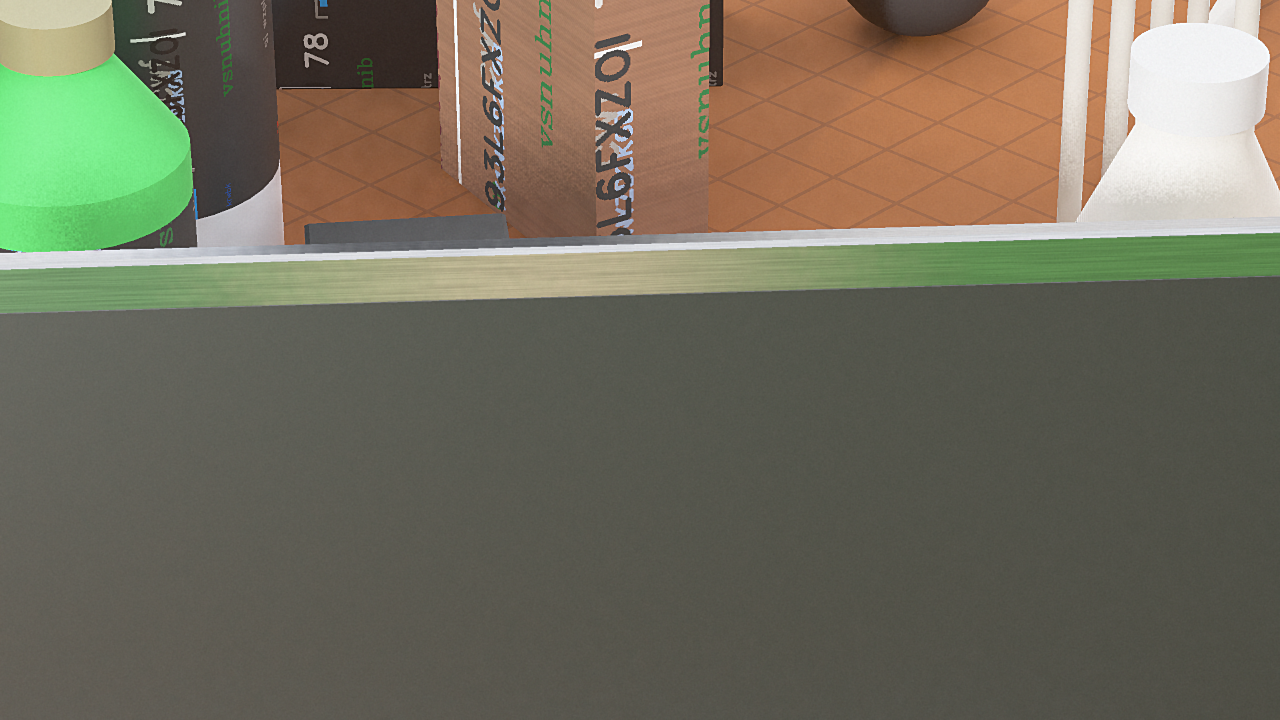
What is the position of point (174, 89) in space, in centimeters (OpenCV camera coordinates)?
(-12.6, -7.3, 109.1)

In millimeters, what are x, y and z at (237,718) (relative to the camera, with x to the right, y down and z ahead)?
(-74, 66, 737)

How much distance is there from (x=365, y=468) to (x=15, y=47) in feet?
1.045

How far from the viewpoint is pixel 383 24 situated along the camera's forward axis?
4.135 feet

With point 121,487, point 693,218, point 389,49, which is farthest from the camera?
point 389,49

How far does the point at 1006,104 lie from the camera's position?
49.67 inches

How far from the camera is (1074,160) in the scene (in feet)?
3.695

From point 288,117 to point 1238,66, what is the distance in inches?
17.79

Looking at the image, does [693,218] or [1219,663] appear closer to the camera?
[1219,663]

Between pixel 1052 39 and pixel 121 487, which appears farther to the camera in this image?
pixel 1052 39

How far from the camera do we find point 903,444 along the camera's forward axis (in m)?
0.728

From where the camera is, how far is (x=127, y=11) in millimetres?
1077

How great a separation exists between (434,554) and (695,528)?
0.156ft

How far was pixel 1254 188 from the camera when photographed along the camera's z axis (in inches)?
34.73

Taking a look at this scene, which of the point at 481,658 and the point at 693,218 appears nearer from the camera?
the point at 481,658

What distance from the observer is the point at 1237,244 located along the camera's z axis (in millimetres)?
720

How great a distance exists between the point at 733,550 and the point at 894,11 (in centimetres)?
57.0

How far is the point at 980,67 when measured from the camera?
128.4 cm

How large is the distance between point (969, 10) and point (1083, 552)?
568 millimetres

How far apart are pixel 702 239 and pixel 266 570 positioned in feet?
0.325

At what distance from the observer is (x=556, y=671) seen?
2.419 ft

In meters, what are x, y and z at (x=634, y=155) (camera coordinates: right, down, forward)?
(-0.002, -0.058, 1.141)

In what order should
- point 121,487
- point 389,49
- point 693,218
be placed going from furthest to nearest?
point 389,49, point 693,218, point 121,487
